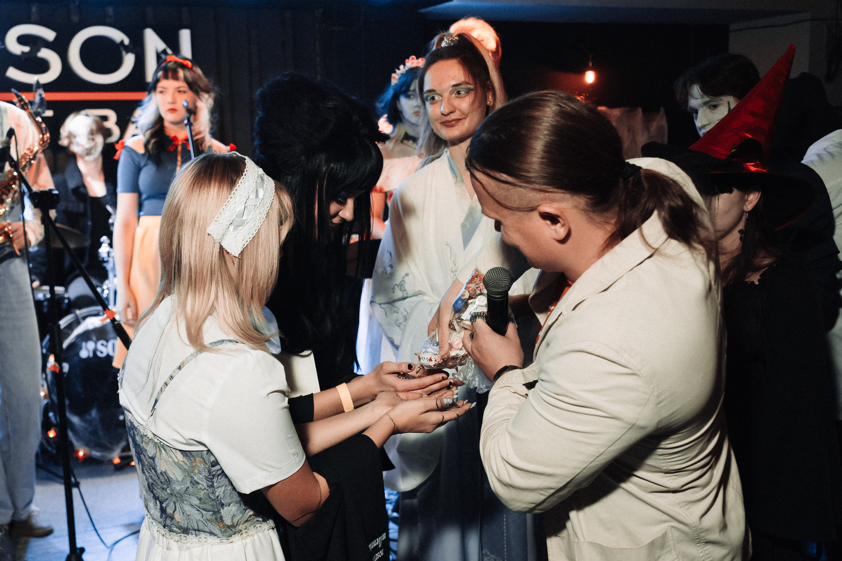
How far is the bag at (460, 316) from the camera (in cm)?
157.0
